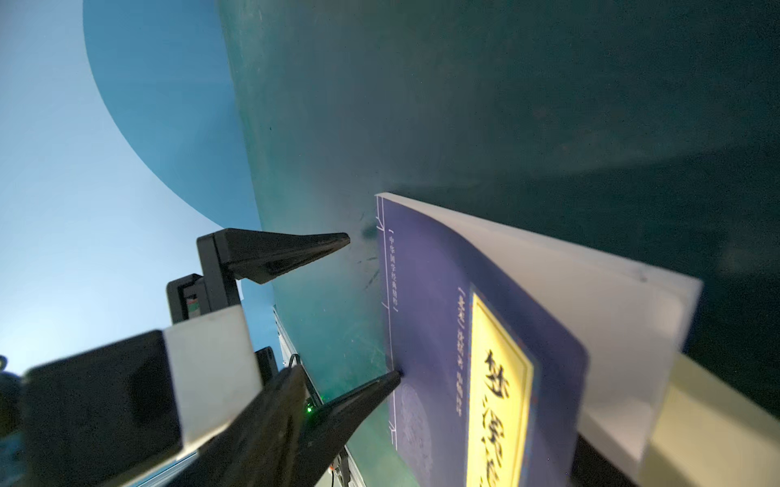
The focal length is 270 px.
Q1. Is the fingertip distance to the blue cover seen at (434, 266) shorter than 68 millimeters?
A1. yep

